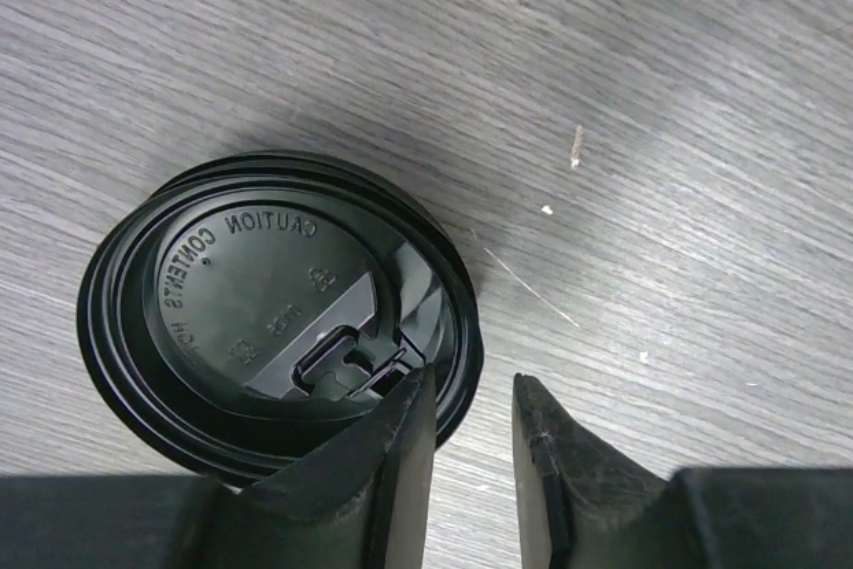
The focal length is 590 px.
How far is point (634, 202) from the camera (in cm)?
15.7
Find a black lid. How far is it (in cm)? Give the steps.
Position in the image: (277, 289)
Edges: (84, 353), (466, 272)
Span in pixels = sqrt((466 - 84)^2 + (353 - 272)^2) = 390 px
Actual span: about 9.1 cm
Depth = focal length * actual span / span in pixels = 590 * 9.1 / 390 = 13.8 cm
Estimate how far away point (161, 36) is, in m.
0.137
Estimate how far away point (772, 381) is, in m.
0.184
